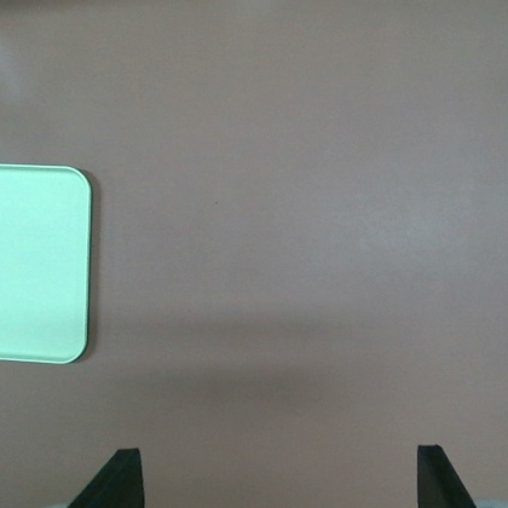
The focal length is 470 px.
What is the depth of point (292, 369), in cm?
62.0
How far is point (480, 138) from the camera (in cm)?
59.5
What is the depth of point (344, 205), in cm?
60.9
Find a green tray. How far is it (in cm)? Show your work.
Location: (6, 227)
Opposite edges: (0, 358), (7, 166)
Apparent size = √((7 − 0)² + (358 − 166)²) = 192 px
Physical size ≈ 26.3 cm
Depth = focal length × physical size / apparent size = 470 × 26.3 / 192 = 64.4 cm
